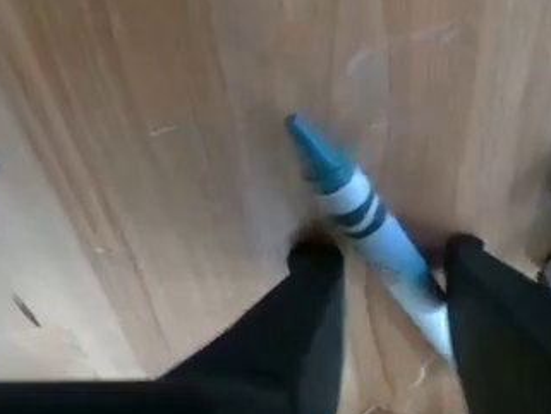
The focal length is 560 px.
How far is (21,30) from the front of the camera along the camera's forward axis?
2.92 inches

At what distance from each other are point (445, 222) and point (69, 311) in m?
0.08

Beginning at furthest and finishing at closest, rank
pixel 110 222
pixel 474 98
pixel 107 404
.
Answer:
pixel 110 222
pixel 474 98
pixel 107 404

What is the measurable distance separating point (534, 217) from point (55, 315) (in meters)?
0.09

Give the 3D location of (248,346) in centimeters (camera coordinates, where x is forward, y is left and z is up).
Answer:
(6.7, 0.3, -1.6)

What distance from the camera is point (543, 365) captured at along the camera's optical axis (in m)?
0.06

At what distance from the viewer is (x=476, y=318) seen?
0.08 meters

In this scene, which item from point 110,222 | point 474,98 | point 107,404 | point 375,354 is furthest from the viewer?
point 375,354

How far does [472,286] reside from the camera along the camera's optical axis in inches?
3.32

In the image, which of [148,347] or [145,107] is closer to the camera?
[145,107]

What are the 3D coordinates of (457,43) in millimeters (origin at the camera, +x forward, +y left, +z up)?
(71, -25, 22)

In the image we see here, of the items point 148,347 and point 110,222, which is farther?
point 148,347

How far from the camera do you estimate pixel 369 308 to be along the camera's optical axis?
11.4cm

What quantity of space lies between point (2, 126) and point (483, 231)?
0.259 ft

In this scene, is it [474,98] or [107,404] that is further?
[474,98]

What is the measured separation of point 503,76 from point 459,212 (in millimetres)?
27

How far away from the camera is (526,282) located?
0.267 ft

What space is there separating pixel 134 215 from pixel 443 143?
0.172 feet

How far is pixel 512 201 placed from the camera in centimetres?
9.1

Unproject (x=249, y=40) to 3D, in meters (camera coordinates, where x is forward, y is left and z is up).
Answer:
(0.073, 0.003, 0.022)

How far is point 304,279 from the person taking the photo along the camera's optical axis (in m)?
0.09

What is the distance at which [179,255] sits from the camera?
10.4 cm
